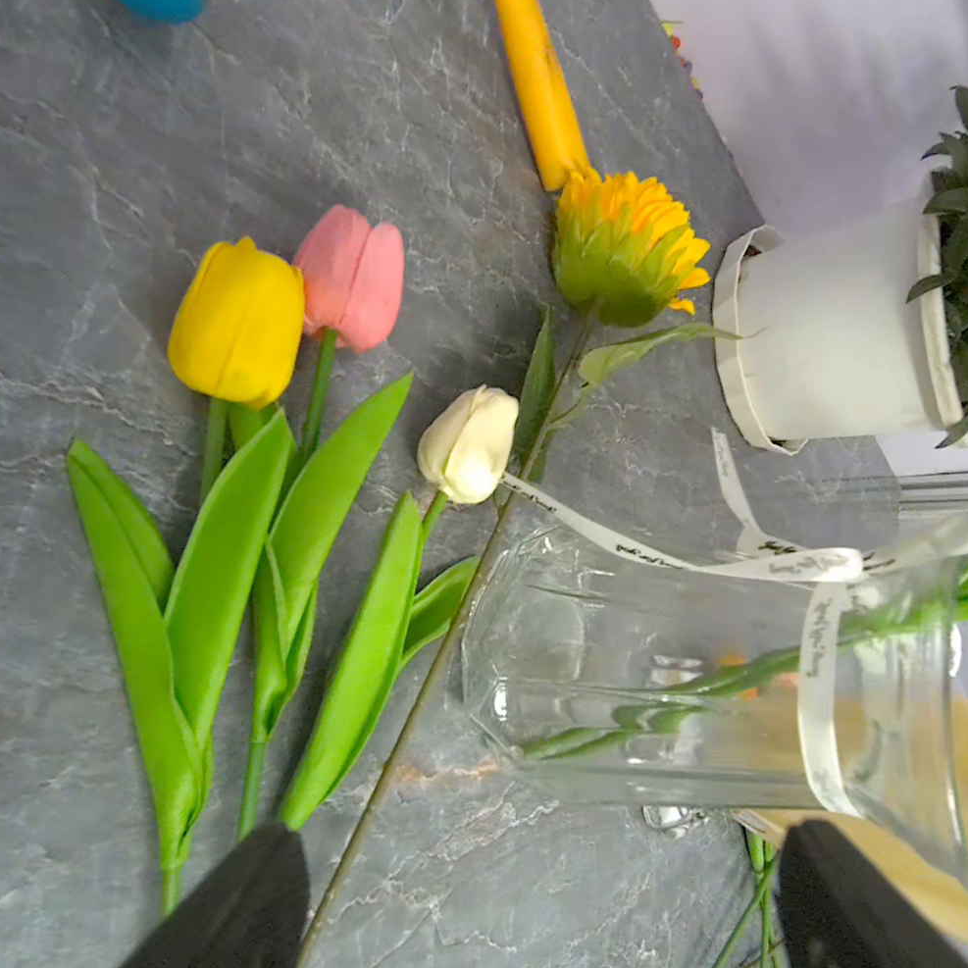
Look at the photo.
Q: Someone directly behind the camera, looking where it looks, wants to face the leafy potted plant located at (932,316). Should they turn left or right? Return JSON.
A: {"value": "right"}
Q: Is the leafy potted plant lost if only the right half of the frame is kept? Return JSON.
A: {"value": "no"}
